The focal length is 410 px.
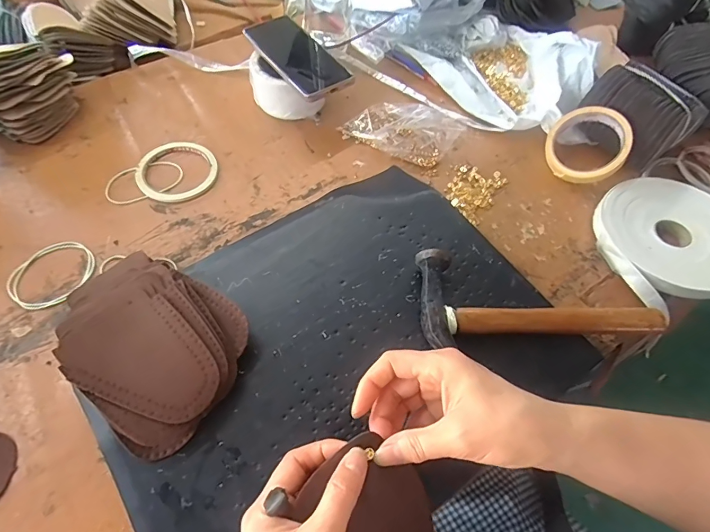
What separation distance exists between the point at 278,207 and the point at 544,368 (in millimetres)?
335

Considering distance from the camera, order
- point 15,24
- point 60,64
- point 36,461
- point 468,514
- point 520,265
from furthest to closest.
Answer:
point 15,24, point 60,64, point 520,265, point 468,514, point 36,461

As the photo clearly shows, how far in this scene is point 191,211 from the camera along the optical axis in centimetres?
48.1

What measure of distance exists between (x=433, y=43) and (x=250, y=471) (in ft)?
2.05

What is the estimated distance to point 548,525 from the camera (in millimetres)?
401

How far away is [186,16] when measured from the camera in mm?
699

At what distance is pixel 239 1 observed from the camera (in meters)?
0.74

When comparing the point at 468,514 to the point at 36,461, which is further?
the point at 468,514

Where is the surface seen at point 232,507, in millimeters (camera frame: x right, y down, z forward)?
(-95, 188, 319)

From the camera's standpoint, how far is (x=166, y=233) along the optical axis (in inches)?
18.29

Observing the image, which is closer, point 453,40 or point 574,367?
point 574,367

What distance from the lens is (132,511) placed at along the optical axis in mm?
315

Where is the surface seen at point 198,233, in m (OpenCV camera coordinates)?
(-0.177, -0.036, 0.465)

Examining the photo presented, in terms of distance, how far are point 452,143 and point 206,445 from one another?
45.4 cm

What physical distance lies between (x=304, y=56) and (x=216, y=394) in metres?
0.55

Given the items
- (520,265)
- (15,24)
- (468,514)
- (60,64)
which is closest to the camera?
(468,514)

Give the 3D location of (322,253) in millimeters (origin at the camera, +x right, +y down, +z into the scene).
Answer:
(-35, -14, 437)

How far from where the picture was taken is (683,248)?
46.1 cm

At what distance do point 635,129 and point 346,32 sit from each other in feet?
1.41

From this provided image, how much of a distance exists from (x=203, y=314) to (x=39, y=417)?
0.555 feet

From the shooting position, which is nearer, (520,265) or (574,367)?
(574,367)

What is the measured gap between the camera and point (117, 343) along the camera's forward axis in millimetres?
342

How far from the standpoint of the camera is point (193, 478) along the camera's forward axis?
0.33m
